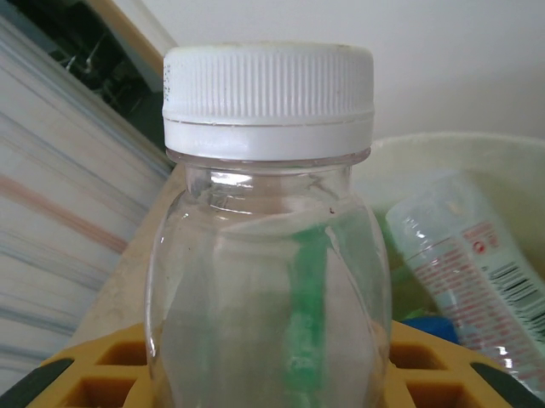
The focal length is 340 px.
checking depth order, the printed label or the white ribbed cap nearer the camera?
a) the printed label
b) the white ribbed cap
b
Determine the physical width of the white ribbed cap.
2.0 centimeters.
How far does the white ribbed cap extend at its longest?
a) 8.5 centimeters
b) 4.3 centimeters
b
